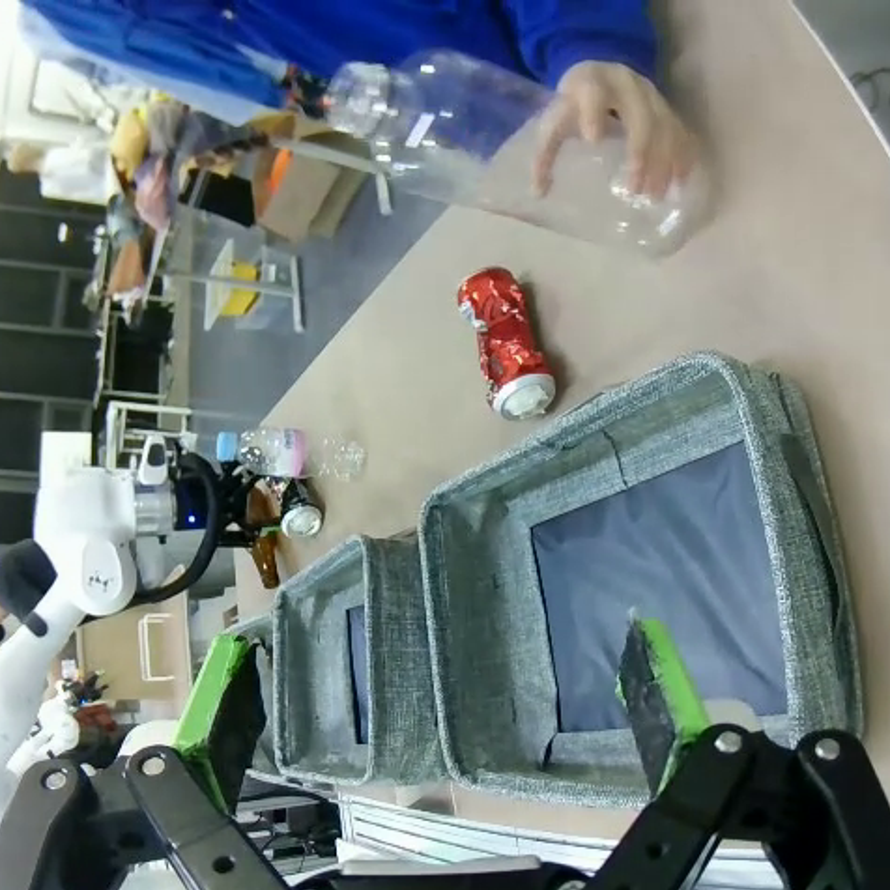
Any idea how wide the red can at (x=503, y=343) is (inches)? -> 1.9in
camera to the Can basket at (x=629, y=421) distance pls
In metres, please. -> 0.393m
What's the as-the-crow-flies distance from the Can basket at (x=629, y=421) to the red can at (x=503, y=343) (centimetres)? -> 15.8cm
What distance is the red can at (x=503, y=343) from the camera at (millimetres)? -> 521mm
